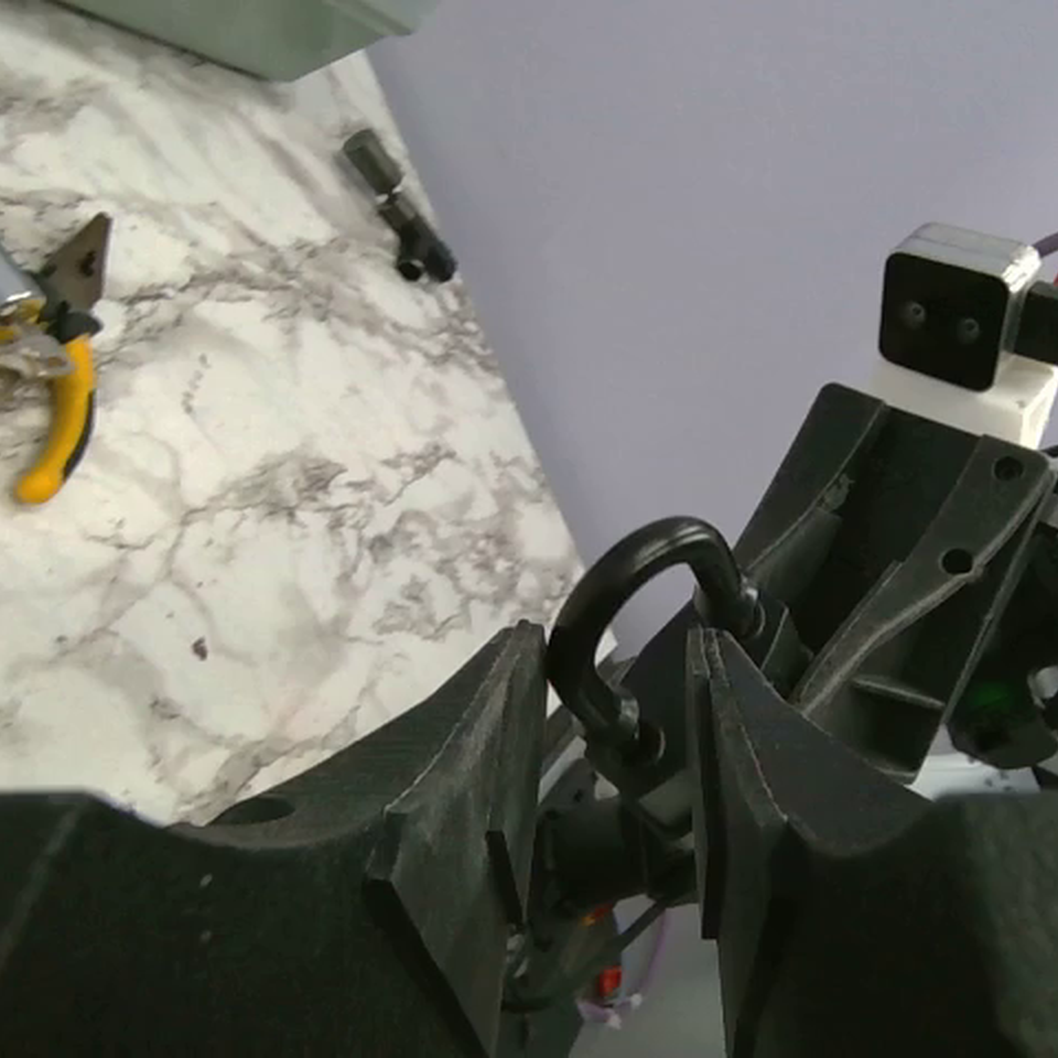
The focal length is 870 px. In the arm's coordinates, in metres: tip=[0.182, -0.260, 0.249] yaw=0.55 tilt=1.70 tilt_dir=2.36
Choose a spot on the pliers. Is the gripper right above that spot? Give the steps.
Pliers: pixel (34, 325)
Going straight down, the gripper lands at: (577, 664)
Gap right in the image ≈ -0.092 m
Gap up in the image ≈ 0.197 m
Image right, in the arm's axes = (cos(yaw), sin(yaw)) = (cos(0.55), sin(0.55)) = (0.853, 0.523)
Image up, in the arm's axes = (-sin(yaw), cos(yaw)) = (-0.523, 0.853)
Move = gap right × image right + gap up × image up = -0.092 × (0.853, 0.523) + 0.197 × (-0.523, 0.853) = (-0.182, 0.120) m
New position = tip + move = (0.182, -0.260) + (-0.182, 0.120) = (0.000, -0.140) m
Distance to move = √((-0.182)² + 0.120²) = 0.218 m
Lined up (within 0.02 m)? 0.218 ≥ 0.02, so no
